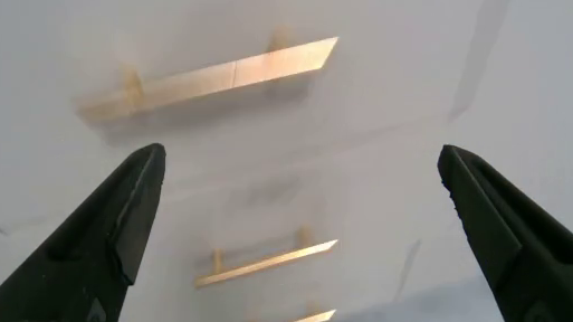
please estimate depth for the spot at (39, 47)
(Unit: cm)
Approximately 20.0 centimetres.

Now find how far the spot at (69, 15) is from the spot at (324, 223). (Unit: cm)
Approximately 31.9 centimetres.

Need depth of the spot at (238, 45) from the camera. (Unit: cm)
Approximately 23.9 centimetres.

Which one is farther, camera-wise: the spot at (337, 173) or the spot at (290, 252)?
The spot at (290, 252).

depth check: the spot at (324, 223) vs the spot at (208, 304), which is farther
The spot at (208, 304).

